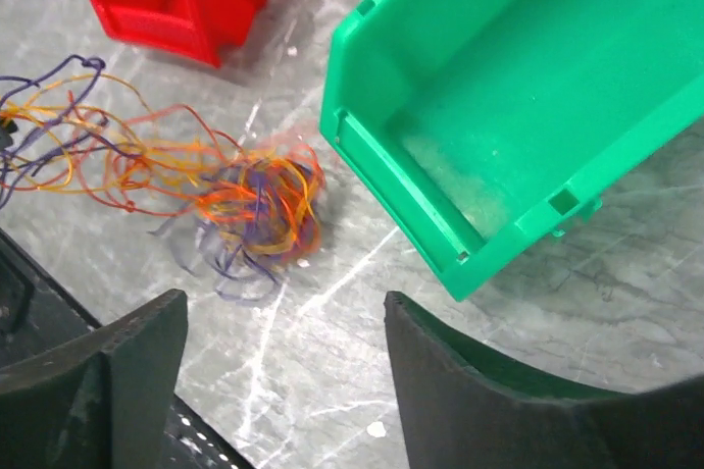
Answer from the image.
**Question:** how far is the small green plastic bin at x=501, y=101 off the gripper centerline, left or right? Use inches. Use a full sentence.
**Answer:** To line the gripper up with the small green plastic bin at x=501, y=101, it needs to move 4 inches to the right.

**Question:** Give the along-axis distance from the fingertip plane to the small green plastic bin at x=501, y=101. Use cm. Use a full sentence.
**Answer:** Along the tool axis, the small green plastic bin at x=501, y=101 sits beyond the tool tip by 12 centimetres.

